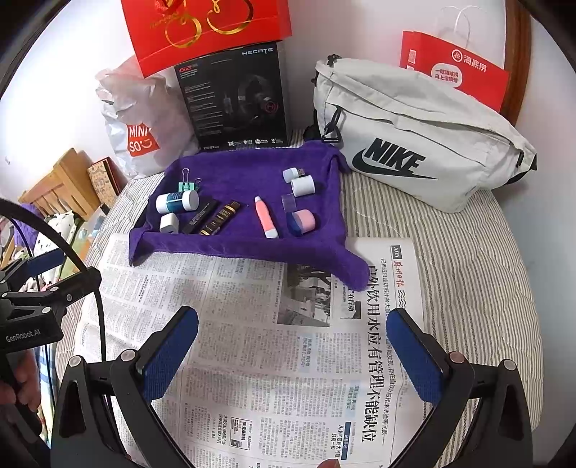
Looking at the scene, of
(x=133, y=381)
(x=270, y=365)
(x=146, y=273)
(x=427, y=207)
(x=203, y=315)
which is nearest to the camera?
(x=133, y=381)

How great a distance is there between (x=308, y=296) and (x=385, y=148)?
24.3 centimetres

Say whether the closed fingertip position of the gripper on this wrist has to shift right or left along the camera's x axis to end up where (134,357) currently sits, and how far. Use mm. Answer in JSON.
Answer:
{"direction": "left", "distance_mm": 59}

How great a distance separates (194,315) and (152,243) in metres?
0.276

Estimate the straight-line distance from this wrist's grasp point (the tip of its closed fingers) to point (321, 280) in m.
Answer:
0.144

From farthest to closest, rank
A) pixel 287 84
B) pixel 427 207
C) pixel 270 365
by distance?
1. pixel 287 84
2. pixel 427 207
3. pixel 270 365

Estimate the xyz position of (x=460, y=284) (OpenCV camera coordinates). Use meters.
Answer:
(0.234, 0.056, 0.242)

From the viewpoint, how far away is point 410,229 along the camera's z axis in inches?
11.86

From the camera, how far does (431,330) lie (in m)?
0.215

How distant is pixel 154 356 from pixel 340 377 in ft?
0.643

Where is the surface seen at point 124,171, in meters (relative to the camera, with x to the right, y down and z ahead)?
(-0.450, -0.195, 0.440)

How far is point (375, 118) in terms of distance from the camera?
28.3 centimetres

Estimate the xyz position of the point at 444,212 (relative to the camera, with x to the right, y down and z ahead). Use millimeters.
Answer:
(263, -56, 318)

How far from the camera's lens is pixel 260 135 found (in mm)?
428

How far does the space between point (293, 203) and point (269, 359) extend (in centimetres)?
20.7

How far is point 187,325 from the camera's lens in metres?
0.089

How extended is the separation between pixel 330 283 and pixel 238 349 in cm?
13.5

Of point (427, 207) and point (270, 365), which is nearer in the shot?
point (270, 365)

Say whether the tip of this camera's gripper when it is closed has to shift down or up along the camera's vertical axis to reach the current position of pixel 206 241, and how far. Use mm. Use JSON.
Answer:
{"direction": "up", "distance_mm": 41}

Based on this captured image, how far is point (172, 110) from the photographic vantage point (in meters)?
0.351

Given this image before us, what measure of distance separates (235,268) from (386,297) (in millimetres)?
197

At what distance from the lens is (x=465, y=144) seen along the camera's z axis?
8.75 inches

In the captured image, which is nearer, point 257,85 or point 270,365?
point 270,365

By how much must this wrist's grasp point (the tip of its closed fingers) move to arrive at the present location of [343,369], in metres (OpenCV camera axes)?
(0.053, 0.095, 0.074)

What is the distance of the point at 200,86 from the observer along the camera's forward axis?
32.7cm

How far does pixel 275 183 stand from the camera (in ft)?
1.216
